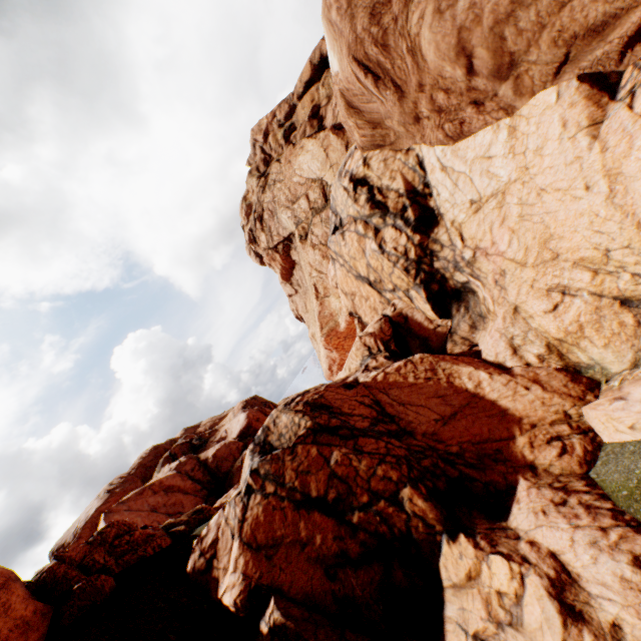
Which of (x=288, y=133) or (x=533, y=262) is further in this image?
(x=288, y=133)

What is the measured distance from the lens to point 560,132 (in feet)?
25.4

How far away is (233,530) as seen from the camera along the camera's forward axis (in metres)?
8.07

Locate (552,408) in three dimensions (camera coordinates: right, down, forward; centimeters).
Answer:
(517, 196, 715)

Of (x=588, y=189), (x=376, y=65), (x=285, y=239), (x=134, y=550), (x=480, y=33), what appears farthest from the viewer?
(x=285, y=239)

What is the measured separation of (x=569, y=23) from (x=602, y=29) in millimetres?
664

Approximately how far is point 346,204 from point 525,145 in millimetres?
7764

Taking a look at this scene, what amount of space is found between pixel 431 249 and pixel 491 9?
252 inches

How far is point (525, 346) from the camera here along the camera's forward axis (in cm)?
866

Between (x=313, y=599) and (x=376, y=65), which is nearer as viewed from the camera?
(x=313, y=599)

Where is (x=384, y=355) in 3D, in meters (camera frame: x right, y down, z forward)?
(2.42, 1.32, 12.20)

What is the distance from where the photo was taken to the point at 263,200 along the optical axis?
34031mm

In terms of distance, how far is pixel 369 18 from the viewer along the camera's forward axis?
33.4ft

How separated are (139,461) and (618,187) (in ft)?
212

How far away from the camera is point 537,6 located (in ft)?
23.6

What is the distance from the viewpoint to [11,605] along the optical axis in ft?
25.1

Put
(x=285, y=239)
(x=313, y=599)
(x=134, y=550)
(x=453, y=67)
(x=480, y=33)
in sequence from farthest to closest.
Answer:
(x=285, y=239) > (x=134, y=550) > (x=453, y=67) > (x=480, y=33) > (x=313, y=599)

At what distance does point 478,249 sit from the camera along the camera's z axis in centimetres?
1038

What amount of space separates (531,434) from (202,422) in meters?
74.6

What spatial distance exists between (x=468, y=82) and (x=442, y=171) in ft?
9.37

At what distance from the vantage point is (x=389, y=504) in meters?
6.94

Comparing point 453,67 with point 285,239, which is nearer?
point 453,67

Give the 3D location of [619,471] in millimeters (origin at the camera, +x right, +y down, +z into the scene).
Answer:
(5058, 2550, 5422)
